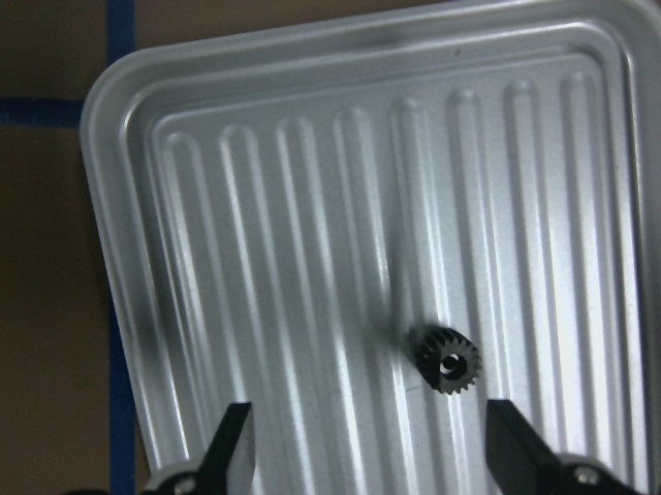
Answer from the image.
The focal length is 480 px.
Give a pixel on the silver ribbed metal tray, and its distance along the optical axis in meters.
[104, 135], 0.166 m

